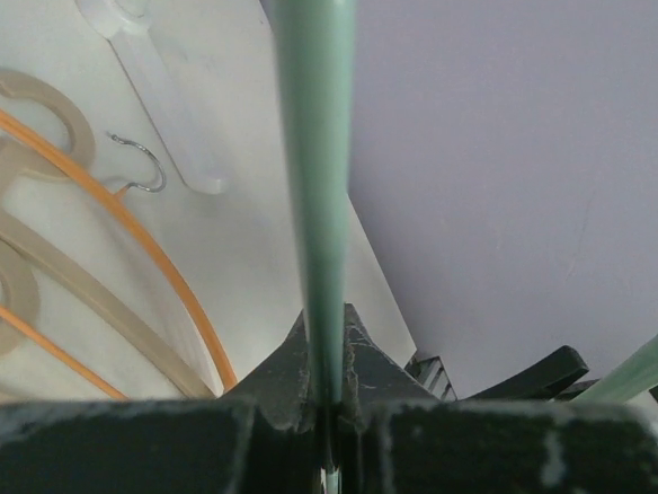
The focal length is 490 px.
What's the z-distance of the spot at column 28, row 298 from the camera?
28.4 centimetres
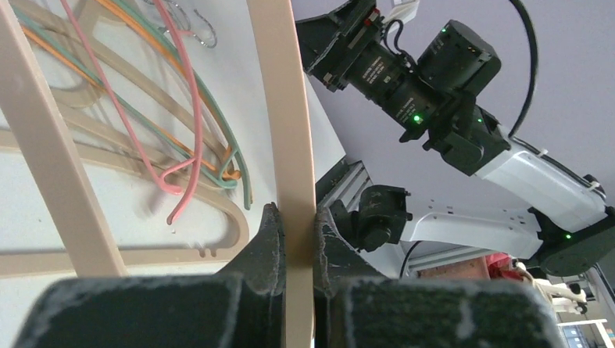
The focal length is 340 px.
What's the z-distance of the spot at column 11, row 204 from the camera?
25.0 centimetres
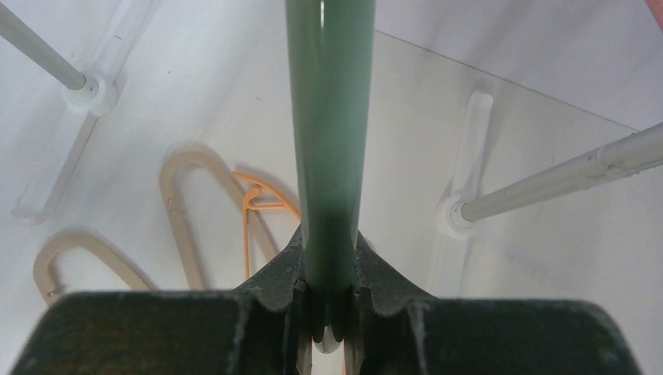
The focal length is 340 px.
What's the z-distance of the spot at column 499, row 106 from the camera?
50.5 centimetres
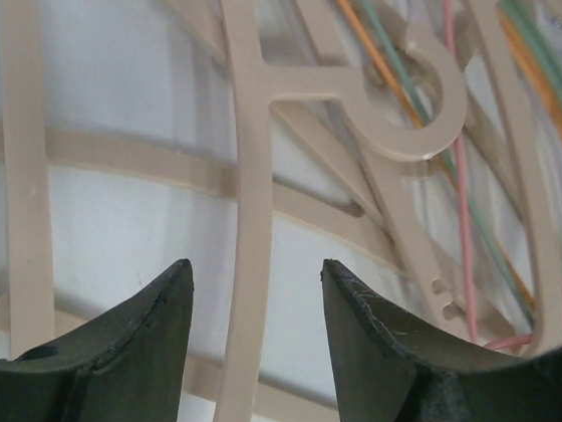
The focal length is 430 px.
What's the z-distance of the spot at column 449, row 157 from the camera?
26.1 centimetres
